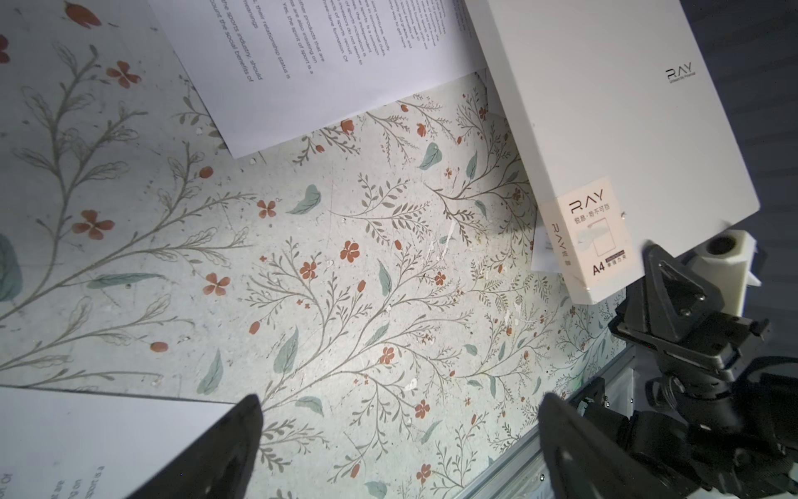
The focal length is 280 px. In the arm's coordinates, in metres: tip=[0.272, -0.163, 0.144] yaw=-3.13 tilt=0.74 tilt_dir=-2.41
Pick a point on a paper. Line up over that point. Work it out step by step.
Paper: pixel (292, 65)
Spot straight below the gripper: (291, 324)
Offset right in the picture ≈ -0.001 m
Offset up in the picture ≈ 0.171 m
Picture right, in the arm's axes = (cos(yaw), sin(yaw)) = (cos(-3.13), sin(-3.13)) = (-1.000, -0.012)
Picture up, in the arm's axes = (-sin(yaw), cos(yaw)) = (0.012, -1.000)
Move = offset right · picture right + offset up · picture up = -0.001 · (-1.000, -0.012) + 0.171 · (0.012, -1.000) = (0.003, -0.171) m
Goal = tip + move = (0.272, -0.163) + (0.003, -0.171) = (0.275, -0.334) m
Length of the move = √(0.003² + (-0.171)²) = 0.171 m
Lined up to begin with (within 0.02 m)? 0.171 ≥ 0.02, so no
